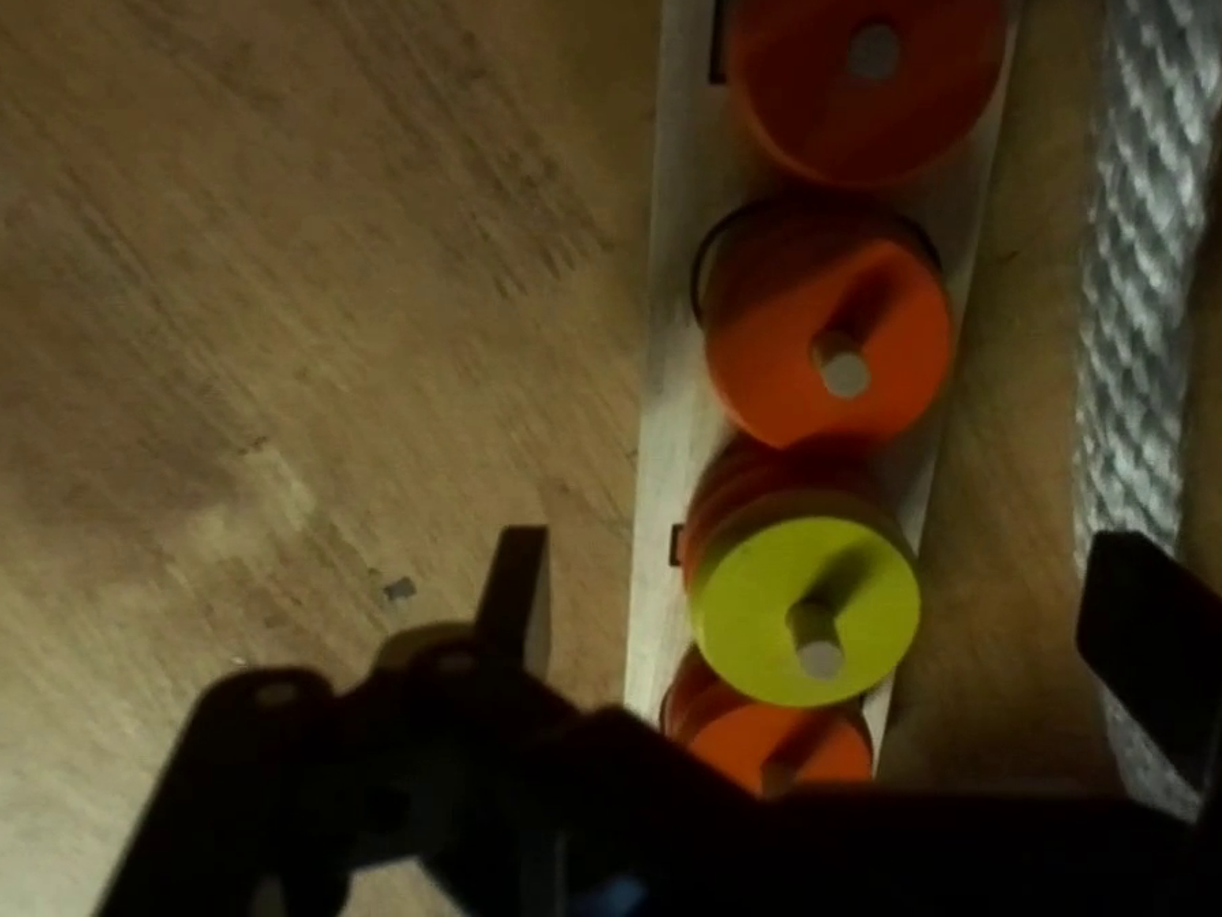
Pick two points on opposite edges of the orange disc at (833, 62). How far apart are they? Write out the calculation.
Physical size ≈ 3.6 cm
Edges: (726, 62), (1001, 62)
Size in the image = 1001 − 726 = 275 px
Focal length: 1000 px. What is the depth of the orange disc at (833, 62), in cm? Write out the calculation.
Distance = focal length × physical size ÷ size in the image = 1000 × 3.6 ÷ 275 = 13.1 cm
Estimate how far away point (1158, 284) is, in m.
0.16
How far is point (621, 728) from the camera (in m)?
0.10
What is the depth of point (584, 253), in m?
0.17
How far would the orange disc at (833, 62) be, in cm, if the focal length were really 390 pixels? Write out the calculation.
Distance = focal length × physical size ÷ size in the image = 390 × 3.6 ÷ 275 = 5.1 cm
